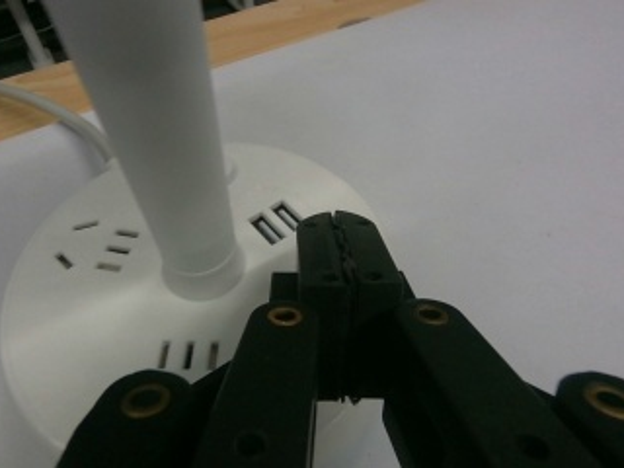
**Question:** Of the stem at x=162, y=147 and the spot at x=77, y=312, is the latter farther from the camera? Answer yes or no.
**Answer:** Yes

**Question:** How much distance separates the camera from the spot at x=517, y=344? A rough figure will do.
**Answer:** Approx. 146 millimetres

**Question:** Tell me the depth offset from the spot at x=92, y=314 to the spot at x=117, y=219. A rough figure will do.
**Answer:** Approx. 21 millimetres

**Question:** I'd like the distance from the camera to the spot at x=63, y=443. A rough figure will do.
**Answer:** Approx. 94 millimetres

**Question:** Quick one: the spot at x=394, y=400 or the spot at x=451, y=236, which is farther out from the camera?
**Answer:** The spot at x=451, y=236

